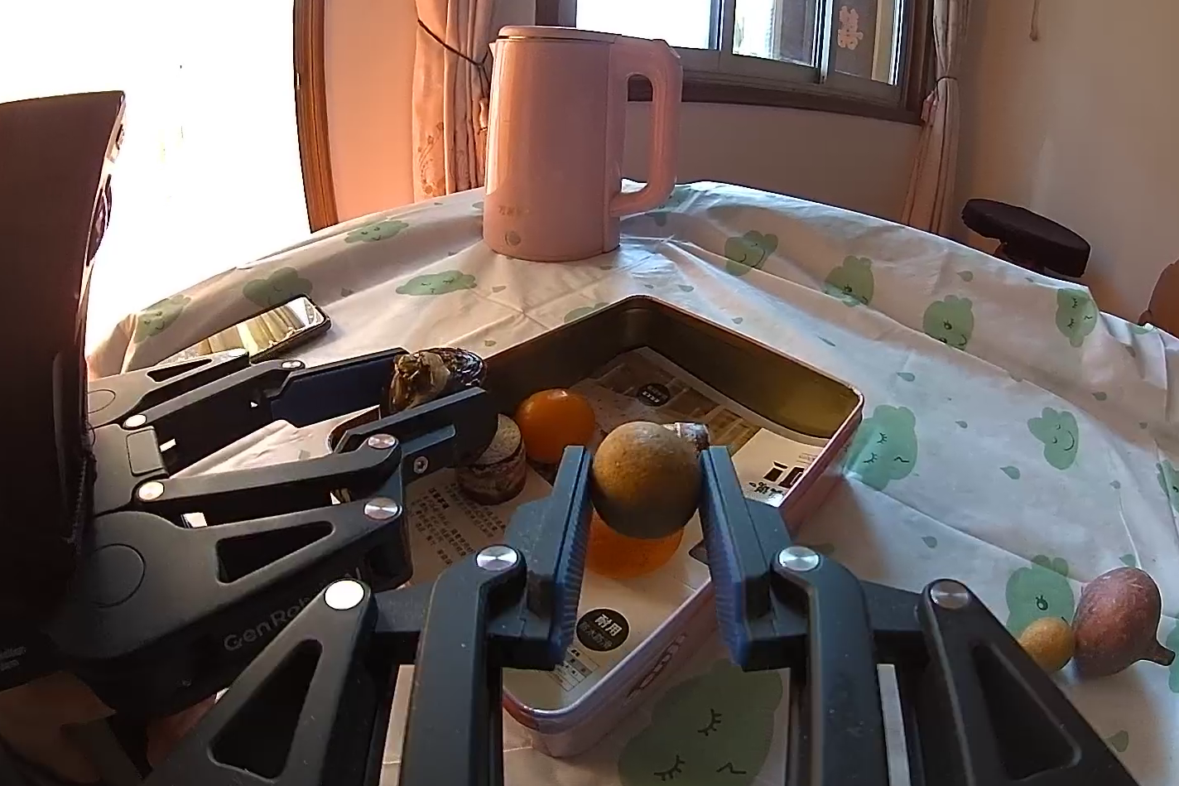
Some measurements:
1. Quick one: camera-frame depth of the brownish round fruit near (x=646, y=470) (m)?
0.105 m.
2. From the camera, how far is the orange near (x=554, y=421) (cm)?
22.3 cm.
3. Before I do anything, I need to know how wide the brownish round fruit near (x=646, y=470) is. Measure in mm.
23 mm.
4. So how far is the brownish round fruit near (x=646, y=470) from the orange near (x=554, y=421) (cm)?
12.5 cm.
